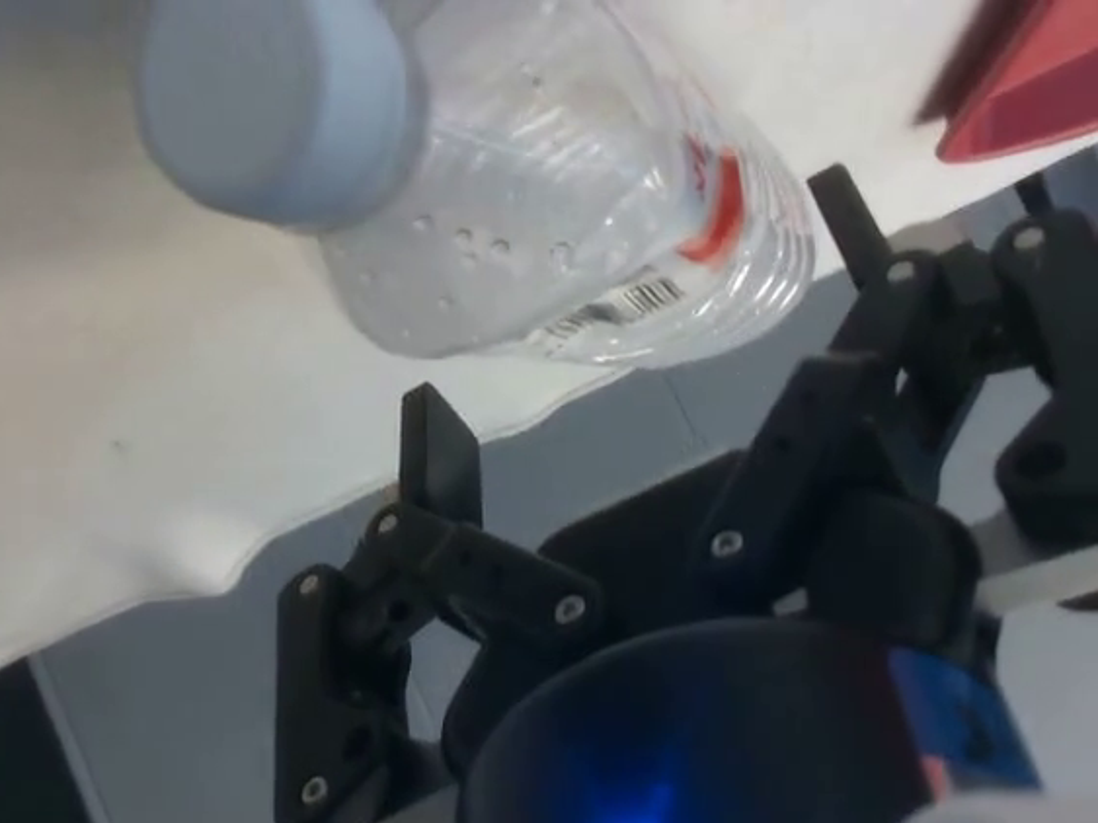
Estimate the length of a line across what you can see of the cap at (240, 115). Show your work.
Real size ≈ 3.7 cm
Endpoints: (137, 115), (424, 115)
Size in pixels = 424 − 137 = 287 px
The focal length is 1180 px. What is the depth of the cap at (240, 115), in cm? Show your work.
Depth = focal length × real size ÷ size in pixels = 1180 × 3.7 ÷ 287 = 15.2 cm
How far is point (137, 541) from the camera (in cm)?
55.8
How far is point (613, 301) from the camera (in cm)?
23.1
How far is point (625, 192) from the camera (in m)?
0.19
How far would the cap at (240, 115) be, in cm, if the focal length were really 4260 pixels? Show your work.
Depth = focal length × real size ÷ size in pixels = 4260 × 3.7 ÷ 287 = 54.9 cm
